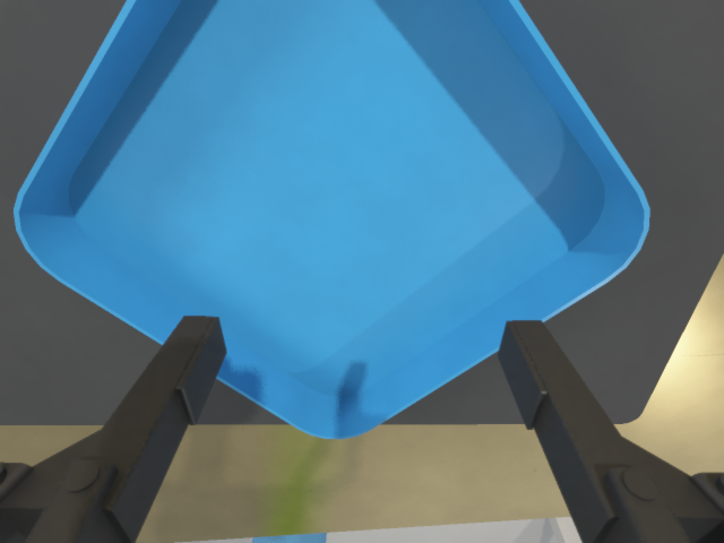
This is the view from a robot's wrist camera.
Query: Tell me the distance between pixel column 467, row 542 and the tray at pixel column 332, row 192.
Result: The distance from pixel column 467, row 542 to the tray at pixel column 332, row 192 is 84.6 in.
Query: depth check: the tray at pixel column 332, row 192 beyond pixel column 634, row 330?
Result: No
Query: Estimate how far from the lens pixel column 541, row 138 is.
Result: Seen from the camera, pixel column 541, row 138 lies at a depth of 7.3 in.
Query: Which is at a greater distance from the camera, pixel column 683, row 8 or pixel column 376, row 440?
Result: From the camera's viewpoint, the farther of pixel column 683, row 8 and pixel column 376, row 440 is pixel column 376, row 440.
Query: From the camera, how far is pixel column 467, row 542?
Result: Pixel column 467, row 542 appears at a camera distance of 71.9 in.
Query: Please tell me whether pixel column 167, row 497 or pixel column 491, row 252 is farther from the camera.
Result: In this photo, of pixel column 167, row 497 and pixel column 491, row 252, the more distant one is pixel column 167, row 497.
